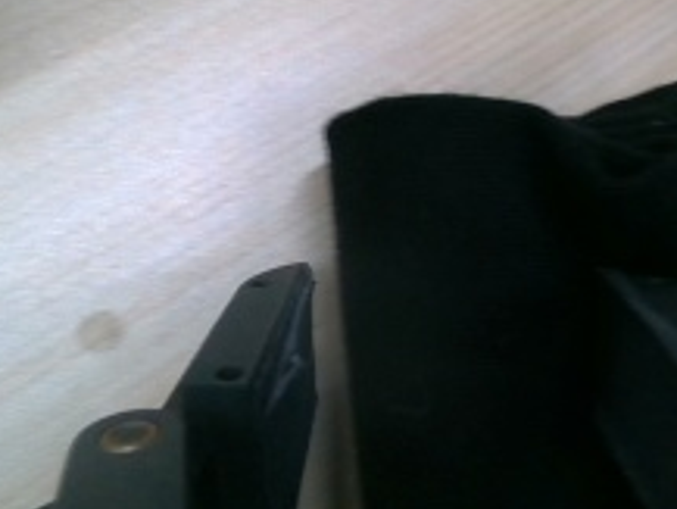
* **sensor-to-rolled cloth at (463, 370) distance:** 0.094 metres
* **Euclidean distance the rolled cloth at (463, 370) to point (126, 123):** 0.065 metres
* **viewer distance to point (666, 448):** 0.071 metres
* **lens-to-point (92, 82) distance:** 0.110 metres
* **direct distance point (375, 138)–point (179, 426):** 0.048 metres
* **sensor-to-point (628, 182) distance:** 0.081 metres
